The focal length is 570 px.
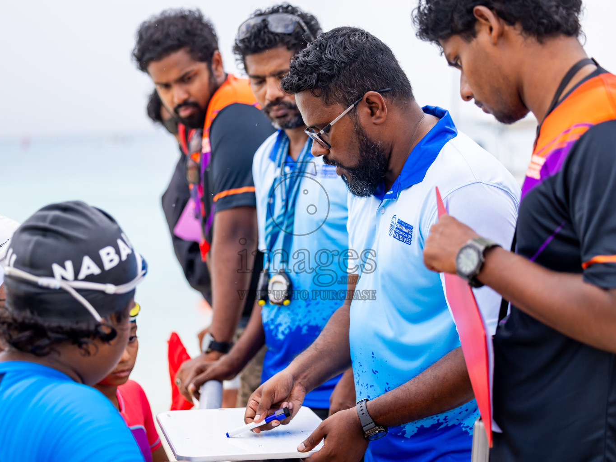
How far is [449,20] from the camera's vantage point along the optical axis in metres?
1.17

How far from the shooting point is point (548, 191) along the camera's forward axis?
3.32 ft

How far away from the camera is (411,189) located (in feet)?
5.06

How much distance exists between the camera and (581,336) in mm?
950

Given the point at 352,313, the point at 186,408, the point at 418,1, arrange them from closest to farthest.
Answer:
the point at 418,1 < the point at 352,313 < the point at 186,408

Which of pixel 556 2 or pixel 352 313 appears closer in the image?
pixel 556 2

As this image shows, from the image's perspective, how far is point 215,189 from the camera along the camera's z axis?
8.69ft

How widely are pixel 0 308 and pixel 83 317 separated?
0.17 metres

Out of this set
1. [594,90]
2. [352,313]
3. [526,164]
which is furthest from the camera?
[526,164]

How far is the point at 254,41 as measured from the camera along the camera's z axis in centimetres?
248

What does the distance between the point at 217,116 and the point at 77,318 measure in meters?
1.74

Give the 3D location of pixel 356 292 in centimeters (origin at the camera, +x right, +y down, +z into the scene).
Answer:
(15, 19, 171)

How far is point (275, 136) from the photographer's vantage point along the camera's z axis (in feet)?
8.02

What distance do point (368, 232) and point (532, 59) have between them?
0.75m

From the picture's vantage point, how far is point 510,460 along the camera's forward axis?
1.18m

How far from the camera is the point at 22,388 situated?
3.34 feet

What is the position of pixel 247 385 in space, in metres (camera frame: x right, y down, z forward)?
(-0.31, 0.80, 2.91)

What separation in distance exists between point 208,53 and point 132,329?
1623 millimetres

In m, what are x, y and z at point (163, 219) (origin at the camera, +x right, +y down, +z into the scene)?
(-3.05, -0.23, 11.88)

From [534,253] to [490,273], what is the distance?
0.39 ft

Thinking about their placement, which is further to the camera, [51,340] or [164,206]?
[164,206]

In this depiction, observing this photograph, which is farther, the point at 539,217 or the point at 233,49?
the point at 233,49

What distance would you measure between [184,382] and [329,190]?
102 cm
